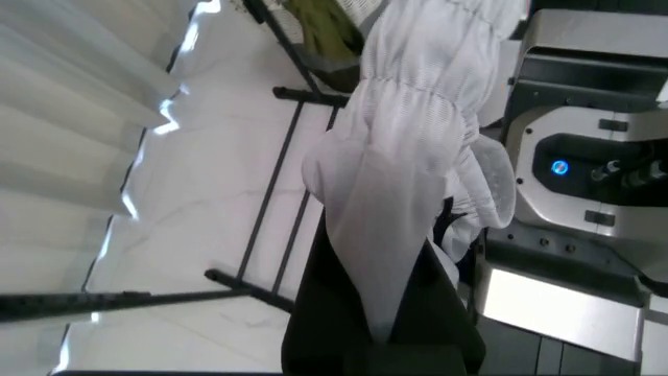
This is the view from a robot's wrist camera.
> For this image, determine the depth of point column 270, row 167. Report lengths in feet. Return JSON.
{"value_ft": 4.1}
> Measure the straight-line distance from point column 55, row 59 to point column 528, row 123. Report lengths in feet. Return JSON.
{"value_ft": 4.2}
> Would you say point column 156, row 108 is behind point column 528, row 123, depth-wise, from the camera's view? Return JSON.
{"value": true}
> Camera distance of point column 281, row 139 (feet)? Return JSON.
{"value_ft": 4.1}
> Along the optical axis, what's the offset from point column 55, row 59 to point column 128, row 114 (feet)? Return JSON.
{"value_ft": 0.9}
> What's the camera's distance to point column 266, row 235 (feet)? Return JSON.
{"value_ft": 3.9}
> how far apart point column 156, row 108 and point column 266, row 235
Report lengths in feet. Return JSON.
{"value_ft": 2.4}
